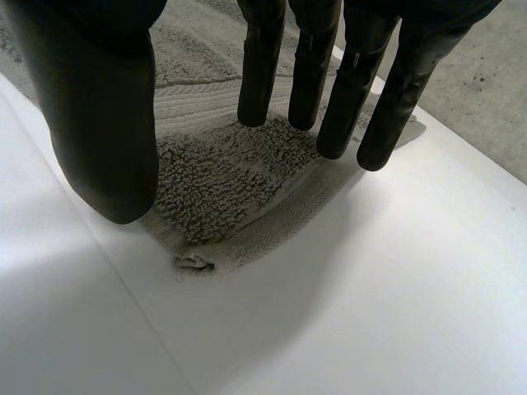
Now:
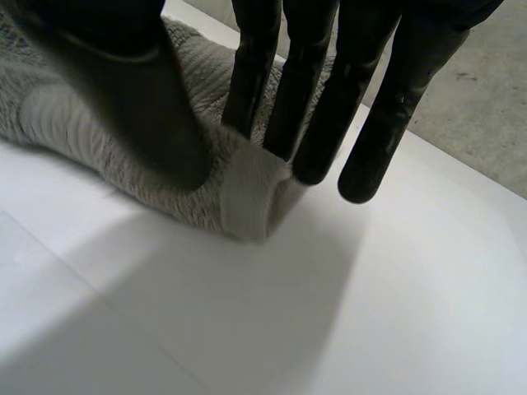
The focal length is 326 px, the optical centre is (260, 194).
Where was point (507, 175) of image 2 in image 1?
out of view
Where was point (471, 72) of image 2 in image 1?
out of view
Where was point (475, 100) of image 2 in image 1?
out of view
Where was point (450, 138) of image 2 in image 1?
out of view
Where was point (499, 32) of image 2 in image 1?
out of view
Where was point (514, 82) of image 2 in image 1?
out of view
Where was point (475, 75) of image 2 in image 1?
out of view
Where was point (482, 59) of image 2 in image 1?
out of view
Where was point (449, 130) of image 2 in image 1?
out of view
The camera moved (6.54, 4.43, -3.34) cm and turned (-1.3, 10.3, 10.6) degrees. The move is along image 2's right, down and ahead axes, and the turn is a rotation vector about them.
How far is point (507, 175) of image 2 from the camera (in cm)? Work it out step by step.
Same point in image 1: out of view, so can't triangulate
Depth by eye ≈ 50.3 cm
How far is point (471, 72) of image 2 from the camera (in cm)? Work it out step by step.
Same point in image 1: out of view, so can't triangulate
Depth by eye ≈ 48.0 cm
